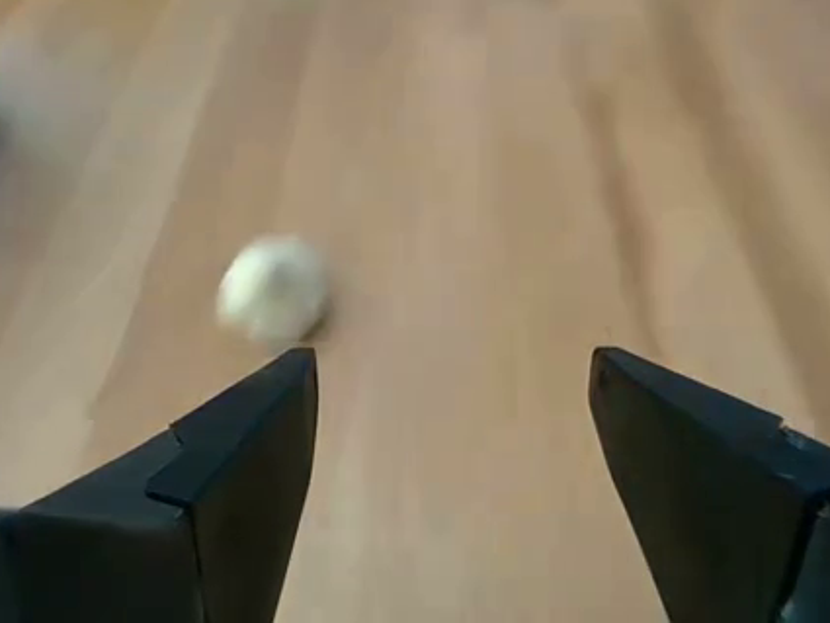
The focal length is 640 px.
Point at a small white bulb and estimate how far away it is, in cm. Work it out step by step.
Pixel: (272, 288)
Edges: (219, 291), (327, 291)
Size in the image = 327 − 219 = 108 px
Actual size ≈ 3.8 cm
Distance from the camera = focal length × actual size / size in the image = 640 × 3.8 / 108 = 22.5 cm
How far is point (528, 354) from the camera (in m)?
0.221
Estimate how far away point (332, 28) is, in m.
0.354
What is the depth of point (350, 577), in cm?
17.9
